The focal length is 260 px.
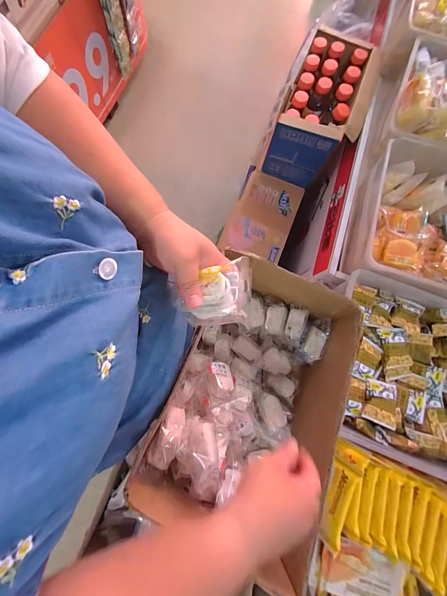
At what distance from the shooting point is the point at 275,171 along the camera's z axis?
847 millimetres

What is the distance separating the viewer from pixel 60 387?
0.156 m

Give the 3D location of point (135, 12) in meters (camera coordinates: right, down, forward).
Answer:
(-0.427, -1.386, 1.054)

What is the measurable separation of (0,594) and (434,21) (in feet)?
3.659

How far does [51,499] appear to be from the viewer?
0.161 metres

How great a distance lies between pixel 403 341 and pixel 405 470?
0.210 metres

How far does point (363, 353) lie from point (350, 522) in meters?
0.260

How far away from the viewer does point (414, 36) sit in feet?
2.038

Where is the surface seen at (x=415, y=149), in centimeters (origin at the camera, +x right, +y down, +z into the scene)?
(39.3, -31.8, 56.0)

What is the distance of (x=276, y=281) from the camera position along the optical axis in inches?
19.61

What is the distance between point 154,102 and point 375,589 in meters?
2.075

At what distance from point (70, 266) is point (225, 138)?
152.6 centimetres

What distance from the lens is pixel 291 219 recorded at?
85.4 centimetres

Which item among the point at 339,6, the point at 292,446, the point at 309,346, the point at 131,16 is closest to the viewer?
the point at 292,446

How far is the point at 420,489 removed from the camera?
0.493 meters

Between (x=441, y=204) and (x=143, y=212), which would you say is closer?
(x=143, y=212)

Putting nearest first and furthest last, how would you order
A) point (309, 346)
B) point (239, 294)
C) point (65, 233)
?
point (65, 233), point (239, 294), point (309, 346)

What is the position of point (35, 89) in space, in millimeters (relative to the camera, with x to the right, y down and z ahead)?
(-176, -194, 201)

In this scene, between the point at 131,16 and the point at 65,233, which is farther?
the point at 131,16

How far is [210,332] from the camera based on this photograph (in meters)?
0.548

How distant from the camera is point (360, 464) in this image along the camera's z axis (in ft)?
1.606

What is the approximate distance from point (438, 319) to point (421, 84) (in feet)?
1.597

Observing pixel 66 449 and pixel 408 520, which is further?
pixel 408 520
